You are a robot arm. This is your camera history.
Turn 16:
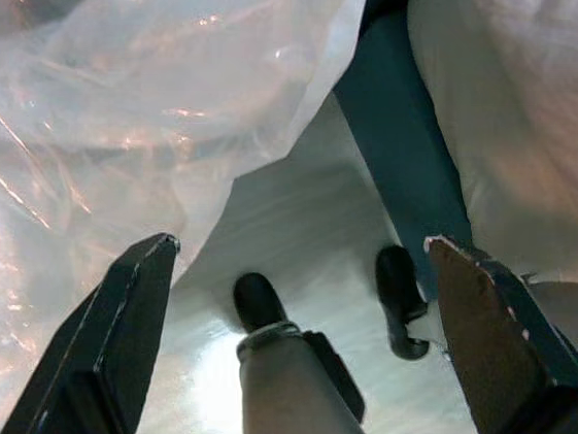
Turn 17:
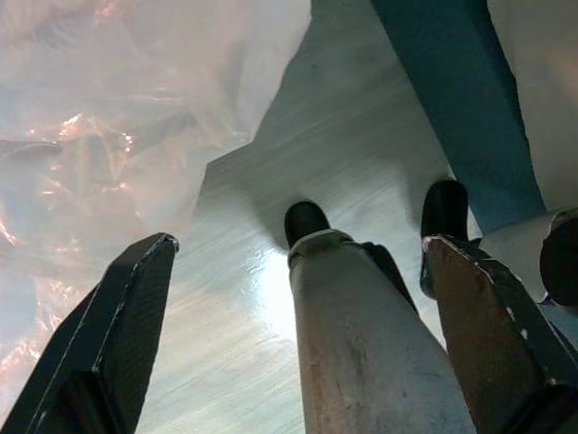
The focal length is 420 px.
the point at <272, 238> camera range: 25.5 inches.
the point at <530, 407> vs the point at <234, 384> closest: The point at <530, 407>.
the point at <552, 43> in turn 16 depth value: 12.3 inches.
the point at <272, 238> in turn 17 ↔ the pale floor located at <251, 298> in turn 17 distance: 4.0 inches.
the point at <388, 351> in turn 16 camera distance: 28.0 inches.
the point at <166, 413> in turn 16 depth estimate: 24.5 inches.
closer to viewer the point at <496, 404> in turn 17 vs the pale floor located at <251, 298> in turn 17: The point at <496, 404> in turn 17.
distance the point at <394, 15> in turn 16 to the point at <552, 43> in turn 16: 9.5 inches.
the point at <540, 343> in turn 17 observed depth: 2.9 inches.
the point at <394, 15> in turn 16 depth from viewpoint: 20.2 inches.
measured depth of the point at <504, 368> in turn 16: 3.1 inches.
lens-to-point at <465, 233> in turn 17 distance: 25.6 inches.
